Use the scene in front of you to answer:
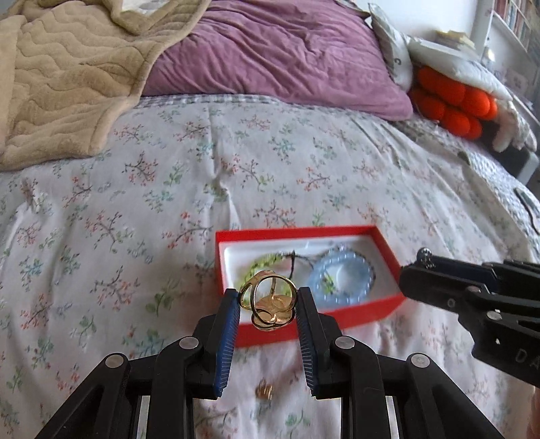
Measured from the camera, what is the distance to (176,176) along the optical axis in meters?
0.344

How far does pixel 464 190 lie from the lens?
0.438m

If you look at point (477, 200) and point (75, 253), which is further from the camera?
point (477, 200)

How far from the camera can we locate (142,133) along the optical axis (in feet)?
1.187

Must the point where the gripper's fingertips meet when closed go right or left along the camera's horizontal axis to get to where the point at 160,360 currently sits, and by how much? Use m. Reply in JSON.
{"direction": "left", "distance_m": 0.035}

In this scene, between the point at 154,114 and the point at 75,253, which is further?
the point at 154,114

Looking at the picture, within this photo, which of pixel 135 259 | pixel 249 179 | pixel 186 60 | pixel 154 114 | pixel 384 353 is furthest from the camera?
pixel 186 60

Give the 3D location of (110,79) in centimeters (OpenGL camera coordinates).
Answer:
(-35.4, 32.7, -39.2)

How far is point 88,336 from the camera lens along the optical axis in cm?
17.4

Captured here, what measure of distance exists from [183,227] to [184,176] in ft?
0.338

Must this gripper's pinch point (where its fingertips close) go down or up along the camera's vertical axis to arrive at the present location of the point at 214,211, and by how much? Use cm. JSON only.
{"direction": "up", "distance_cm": 5.4}

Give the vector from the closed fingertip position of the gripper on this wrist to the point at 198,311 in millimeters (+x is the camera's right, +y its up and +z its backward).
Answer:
(-68, -44, -87)

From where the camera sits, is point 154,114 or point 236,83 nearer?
point 154,114

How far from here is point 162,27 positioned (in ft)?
1.531

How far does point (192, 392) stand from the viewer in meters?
0.062

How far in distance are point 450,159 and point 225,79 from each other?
1.961 ft

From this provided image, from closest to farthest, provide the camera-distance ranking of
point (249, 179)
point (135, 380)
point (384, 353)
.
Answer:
point (135, 380) < point (384, 353) < point (249, 179)

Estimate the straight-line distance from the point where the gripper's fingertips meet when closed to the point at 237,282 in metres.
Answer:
0.089

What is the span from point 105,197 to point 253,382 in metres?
0.307

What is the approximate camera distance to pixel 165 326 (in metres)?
0.196

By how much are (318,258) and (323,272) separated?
0.066ft

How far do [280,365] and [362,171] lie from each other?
35.4 cm

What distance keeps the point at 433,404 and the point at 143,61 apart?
0.627m

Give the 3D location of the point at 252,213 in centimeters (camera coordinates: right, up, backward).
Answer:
(-2.4, 1.7, -31.7)

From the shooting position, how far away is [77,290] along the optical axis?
20.1 cm

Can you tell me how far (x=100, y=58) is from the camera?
0.355 metres

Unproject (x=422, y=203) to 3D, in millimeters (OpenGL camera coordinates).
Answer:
(278, 44, -395)
